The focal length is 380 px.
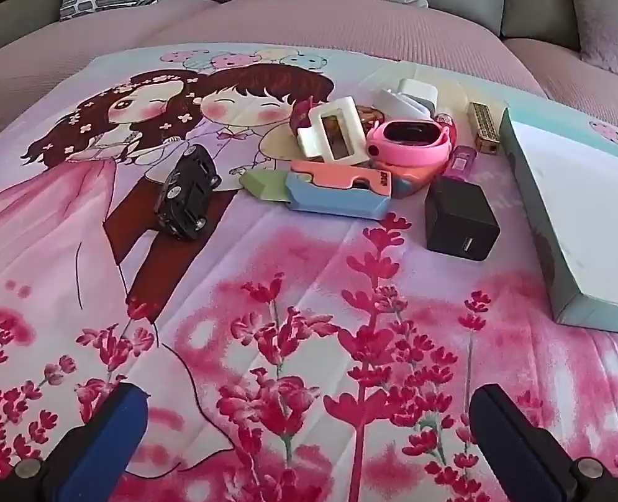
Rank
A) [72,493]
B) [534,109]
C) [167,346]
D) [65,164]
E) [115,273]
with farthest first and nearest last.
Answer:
[534,109] > [65,164] > [115,273] > [167,346] > [72,493]

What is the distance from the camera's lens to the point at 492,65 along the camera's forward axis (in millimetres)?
538

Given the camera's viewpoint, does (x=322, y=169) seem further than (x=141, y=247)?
Yes

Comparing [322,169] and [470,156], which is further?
[470,156]

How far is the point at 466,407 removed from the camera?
6.27 inches

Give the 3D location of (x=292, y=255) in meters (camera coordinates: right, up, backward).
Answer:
(-0.010, -0.003, -0.225)

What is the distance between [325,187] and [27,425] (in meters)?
0.225

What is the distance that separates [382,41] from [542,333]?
527mm

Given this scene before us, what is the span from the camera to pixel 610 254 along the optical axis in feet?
0.774

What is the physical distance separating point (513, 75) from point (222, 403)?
2.122 feet

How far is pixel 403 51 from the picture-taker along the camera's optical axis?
525 millimetres

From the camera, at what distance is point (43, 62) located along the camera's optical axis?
0.646 metres

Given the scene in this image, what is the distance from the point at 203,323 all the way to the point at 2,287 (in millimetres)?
150

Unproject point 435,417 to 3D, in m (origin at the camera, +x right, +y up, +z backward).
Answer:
(0.059, -0.076, -0.157)

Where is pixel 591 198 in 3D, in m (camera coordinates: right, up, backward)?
(0.263, 0.054, -0.283)

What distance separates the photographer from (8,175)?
0.278 metres

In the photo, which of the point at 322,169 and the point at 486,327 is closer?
the point at 486,327

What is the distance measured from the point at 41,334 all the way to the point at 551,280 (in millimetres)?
310

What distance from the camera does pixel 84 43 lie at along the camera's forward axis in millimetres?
665

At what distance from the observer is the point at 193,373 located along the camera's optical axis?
17.0cm

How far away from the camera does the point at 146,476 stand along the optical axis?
13.2 centimetres

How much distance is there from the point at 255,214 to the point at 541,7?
1.088 meters

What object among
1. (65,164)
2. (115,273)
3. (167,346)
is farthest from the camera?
(65,164)
